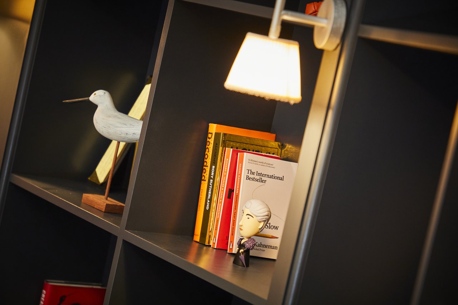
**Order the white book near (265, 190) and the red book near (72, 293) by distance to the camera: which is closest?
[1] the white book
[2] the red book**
[1]

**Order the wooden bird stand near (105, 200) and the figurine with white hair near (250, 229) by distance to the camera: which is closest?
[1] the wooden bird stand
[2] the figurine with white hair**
[2]

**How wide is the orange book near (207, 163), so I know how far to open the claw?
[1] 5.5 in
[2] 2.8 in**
[1]

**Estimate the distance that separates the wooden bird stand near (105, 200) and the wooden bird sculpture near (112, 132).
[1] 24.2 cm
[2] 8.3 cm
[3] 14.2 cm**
[3]

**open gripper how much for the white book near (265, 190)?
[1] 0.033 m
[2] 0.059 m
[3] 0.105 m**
[3]

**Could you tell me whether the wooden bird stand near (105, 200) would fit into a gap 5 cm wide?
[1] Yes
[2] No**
[2]

